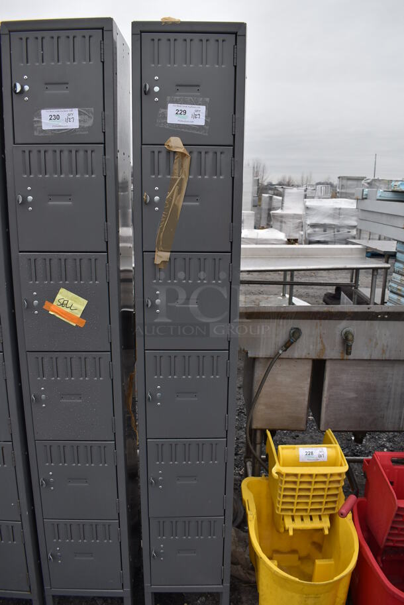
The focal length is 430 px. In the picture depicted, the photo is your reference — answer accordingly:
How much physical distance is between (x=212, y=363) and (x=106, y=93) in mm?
1182

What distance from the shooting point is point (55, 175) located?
1.75 meters

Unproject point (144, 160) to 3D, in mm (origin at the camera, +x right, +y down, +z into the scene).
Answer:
(-232, -567, 1735)

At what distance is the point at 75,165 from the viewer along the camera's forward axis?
5.70 feet

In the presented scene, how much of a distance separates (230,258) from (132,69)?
82 centimetres

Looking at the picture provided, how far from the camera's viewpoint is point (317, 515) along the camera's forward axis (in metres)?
2.15

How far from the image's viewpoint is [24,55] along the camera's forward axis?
1676mm

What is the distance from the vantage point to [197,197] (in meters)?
1.77

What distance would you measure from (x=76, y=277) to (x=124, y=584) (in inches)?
61.2

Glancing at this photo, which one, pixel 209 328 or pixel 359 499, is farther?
pixel 359 499

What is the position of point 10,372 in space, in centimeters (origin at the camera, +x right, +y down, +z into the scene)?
(-84, 31, 191)

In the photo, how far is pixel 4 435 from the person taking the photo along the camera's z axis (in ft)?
6.50

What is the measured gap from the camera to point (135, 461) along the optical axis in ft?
7.50

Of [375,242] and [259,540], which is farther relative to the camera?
[375,242]

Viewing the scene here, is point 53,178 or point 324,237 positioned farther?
point 324,237

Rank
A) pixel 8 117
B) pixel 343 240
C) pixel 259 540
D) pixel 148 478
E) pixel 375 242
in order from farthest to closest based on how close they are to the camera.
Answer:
pixel 343 240 → pixel 375 242 → pixel 259 540 → pixel 148 478 → pixel 8 117

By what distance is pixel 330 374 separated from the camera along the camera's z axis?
8.74 feet

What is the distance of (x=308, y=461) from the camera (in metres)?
2.12

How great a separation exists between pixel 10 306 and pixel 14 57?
0.99 meters

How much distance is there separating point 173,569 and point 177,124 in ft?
6.78

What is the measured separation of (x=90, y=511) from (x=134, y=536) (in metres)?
0.44

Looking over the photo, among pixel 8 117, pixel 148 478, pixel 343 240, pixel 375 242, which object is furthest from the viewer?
pixel 343 240

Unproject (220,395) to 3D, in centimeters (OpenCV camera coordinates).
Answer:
(9, 42, 196)
